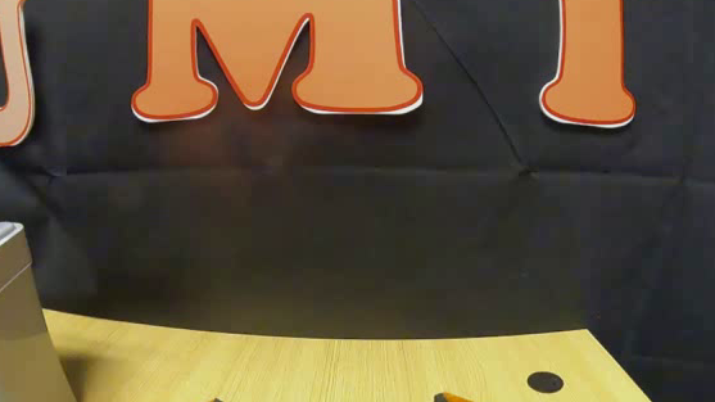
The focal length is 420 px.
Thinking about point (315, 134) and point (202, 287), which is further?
point (202, 287)

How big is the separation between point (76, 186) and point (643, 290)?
89.6 centimetres

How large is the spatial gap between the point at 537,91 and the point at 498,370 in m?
0.411

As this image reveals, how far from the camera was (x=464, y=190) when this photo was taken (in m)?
0.490

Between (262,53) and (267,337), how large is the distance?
0.448m

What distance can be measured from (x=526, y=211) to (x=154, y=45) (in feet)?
1.719

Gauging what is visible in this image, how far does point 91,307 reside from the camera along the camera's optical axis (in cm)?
56.2

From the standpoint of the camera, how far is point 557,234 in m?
0.509

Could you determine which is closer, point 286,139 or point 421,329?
point 286,139

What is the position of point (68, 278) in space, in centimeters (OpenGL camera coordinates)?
(-47.2, -13.7, -54.0)

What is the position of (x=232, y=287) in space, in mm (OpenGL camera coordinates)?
(-173, -136, -540)

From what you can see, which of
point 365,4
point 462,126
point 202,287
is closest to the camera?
point 365,4

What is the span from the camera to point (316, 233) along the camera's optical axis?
51.0 centimetres

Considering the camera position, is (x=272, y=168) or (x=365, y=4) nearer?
(x=365, y=4)

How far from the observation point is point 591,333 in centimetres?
56.8

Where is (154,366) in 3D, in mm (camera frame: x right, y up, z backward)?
(-278, -259, -472)

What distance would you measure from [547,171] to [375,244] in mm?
246

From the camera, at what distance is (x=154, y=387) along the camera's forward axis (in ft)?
1.411

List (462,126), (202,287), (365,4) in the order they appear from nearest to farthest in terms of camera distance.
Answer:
1. (365,4)
2. (462,126)
3. (202,287)

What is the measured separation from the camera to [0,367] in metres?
0.221

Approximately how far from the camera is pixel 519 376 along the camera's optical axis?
1.559ft

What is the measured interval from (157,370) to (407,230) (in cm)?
40.1

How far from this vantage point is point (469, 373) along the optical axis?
0.492 m
